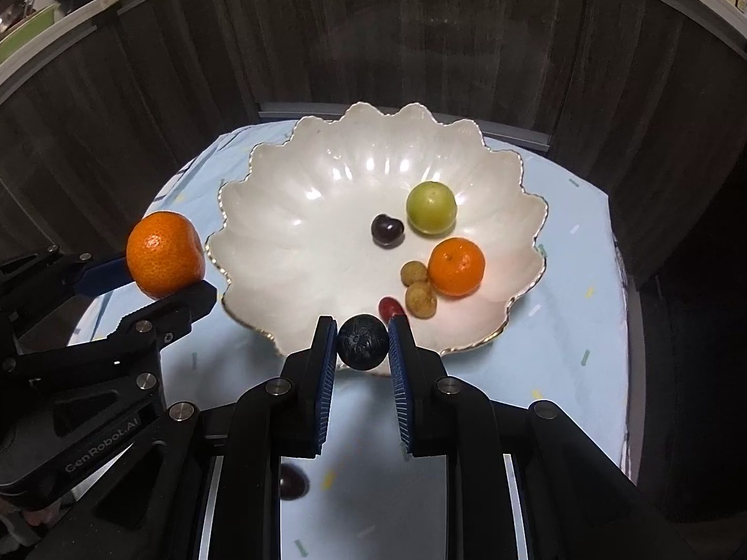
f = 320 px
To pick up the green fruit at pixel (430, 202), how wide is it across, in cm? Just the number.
4.6

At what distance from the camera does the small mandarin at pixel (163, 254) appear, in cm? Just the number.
12.2

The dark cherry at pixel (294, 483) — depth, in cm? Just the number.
17.2

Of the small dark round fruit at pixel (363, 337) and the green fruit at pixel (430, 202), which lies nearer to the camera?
small dark round fruit

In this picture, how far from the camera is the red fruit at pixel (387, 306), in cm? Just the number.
24.8

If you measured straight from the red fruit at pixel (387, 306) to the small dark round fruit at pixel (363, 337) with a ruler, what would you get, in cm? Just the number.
13.5

